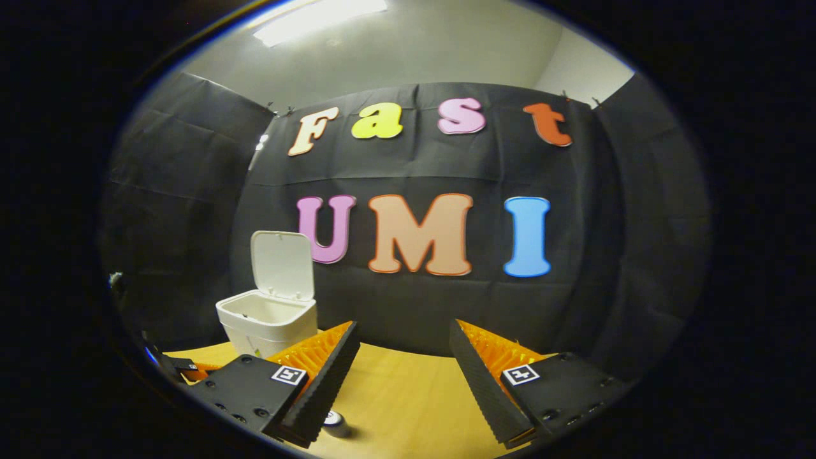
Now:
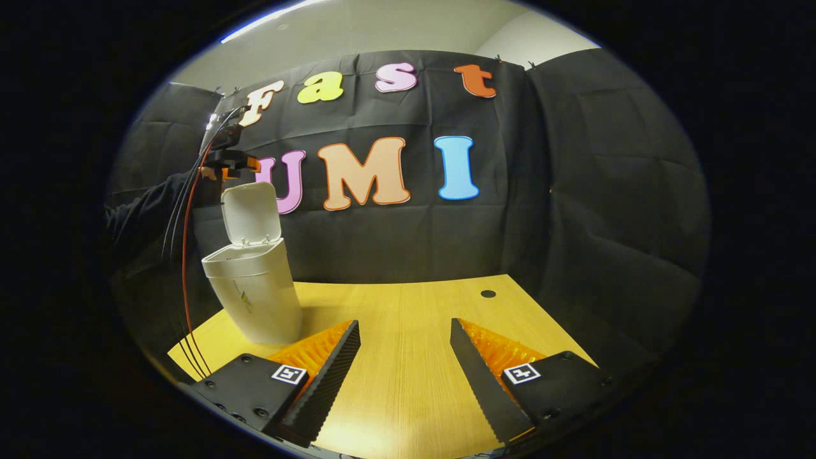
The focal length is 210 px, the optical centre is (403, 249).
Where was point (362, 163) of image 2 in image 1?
[419, 223]
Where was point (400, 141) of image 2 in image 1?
[466, 200]
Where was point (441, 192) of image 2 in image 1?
[507, 267]
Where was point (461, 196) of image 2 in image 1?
[530, 272]
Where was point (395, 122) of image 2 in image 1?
[461, 174]
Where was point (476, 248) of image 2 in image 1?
[534, 333]
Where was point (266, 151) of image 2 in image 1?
[314, 189]
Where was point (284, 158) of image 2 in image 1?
[332, 201]
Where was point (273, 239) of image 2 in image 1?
[303, 298]
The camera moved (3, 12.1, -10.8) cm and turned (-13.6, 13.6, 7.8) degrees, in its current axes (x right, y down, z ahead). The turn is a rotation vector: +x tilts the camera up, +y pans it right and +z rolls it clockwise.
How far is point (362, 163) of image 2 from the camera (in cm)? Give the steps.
Match in image 1: (419, 223)
Lens distortion: too large to triangulate
Depth by eye ~ 73.9 cm
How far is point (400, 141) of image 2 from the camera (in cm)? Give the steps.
Match in image 1: (466, 200)
Lens distortion: too large to triangulate
Depth by eye ~ 70.7 cm
